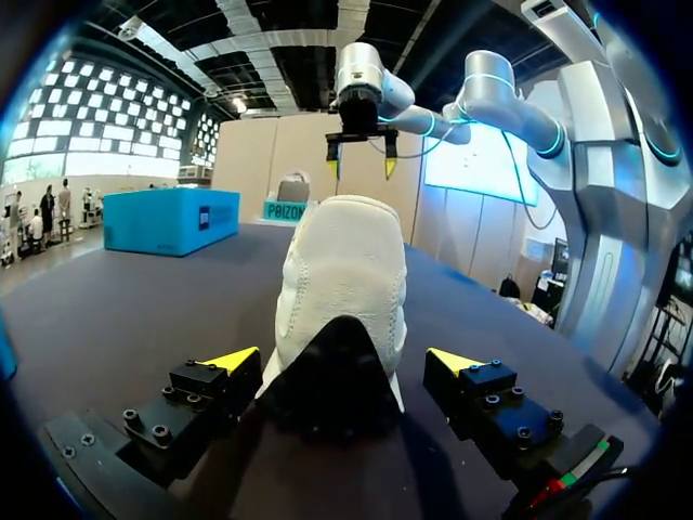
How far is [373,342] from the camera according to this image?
0.285 feet

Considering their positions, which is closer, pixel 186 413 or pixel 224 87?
pixel 186 413

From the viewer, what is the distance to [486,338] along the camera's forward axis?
0.743 ft

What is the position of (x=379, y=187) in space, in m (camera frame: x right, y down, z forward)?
(0.334, -0.748, 2.111)

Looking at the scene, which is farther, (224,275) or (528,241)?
(528,241)

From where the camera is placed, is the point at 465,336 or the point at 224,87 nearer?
the point at 465,336

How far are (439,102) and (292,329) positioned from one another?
699.4cm

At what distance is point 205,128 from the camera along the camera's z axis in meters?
5.630

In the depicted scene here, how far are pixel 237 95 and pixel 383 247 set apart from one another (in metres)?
8.143

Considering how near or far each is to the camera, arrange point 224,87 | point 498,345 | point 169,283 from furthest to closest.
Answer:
point 224,87 > point 169,283 > point 498,345

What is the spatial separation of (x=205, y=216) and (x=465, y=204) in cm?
241.9

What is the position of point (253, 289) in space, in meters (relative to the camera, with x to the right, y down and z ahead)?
(-0.124, 0.033, 0.295)

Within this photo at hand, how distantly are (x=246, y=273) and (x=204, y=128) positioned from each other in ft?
27.384

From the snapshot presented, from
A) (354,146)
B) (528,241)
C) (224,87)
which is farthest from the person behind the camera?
(224,87)

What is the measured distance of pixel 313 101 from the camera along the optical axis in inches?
214.60

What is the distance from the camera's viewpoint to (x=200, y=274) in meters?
0.313

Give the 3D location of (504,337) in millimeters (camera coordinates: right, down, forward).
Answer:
(201, 91, 228)

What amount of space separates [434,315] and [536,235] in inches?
114.88

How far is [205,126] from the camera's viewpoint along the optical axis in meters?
5.607

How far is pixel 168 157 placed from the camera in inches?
190.50

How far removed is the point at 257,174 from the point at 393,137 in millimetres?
2299

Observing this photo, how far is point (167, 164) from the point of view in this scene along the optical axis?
4867mm

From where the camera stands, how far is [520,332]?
241 mm
